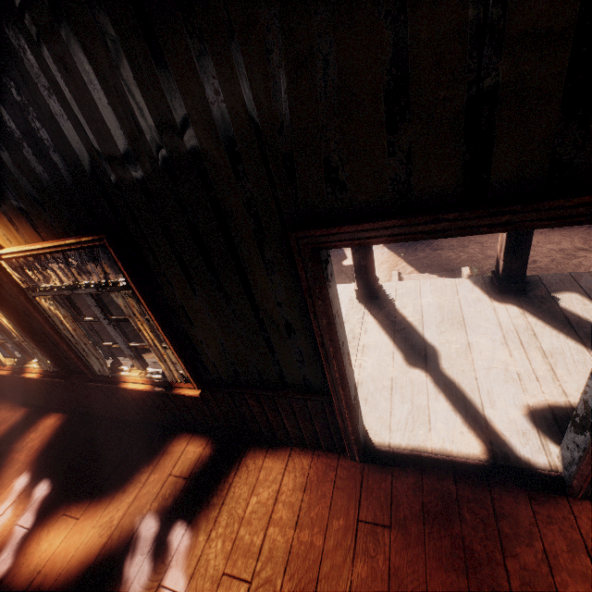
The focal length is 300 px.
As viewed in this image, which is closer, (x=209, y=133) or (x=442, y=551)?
(x=209, y=133)

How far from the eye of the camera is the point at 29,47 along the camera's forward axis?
1526mm

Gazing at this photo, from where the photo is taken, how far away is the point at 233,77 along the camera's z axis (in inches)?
52.7

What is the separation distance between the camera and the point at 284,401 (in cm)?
265

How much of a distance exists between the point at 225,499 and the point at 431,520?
1796mm

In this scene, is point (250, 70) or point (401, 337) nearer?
point (250, 70)

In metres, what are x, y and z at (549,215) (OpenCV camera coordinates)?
(1.05, -0.33, 1.22)

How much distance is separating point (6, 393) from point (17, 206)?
14.1ft

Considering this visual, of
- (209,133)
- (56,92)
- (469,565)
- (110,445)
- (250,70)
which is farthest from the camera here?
(110,445)

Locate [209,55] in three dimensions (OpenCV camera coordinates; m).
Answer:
(-0.39, -1.07, 1.32)

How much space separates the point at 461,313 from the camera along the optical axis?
4.07 meters

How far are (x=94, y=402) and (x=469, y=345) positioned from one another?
4.86 metres

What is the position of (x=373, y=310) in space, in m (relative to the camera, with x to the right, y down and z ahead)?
(1.20, 0.22, 4.61)

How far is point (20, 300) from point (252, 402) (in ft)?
8.52

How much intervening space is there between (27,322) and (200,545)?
114 inches

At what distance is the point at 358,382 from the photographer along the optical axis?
353 cm

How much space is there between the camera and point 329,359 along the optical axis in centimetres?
209

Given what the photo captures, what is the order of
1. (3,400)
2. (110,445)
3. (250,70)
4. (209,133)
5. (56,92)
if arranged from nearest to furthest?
1. (250,70)
2. (209,133)
3. (56,92)
4. (110,445)
5. (3,400)

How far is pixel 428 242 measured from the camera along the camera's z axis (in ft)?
26.4

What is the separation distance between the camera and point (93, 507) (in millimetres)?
3033

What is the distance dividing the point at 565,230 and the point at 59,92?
9.33 meters

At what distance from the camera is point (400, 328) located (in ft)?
13.5

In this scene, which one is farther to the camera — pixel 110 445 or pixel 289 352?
pixel 110 445
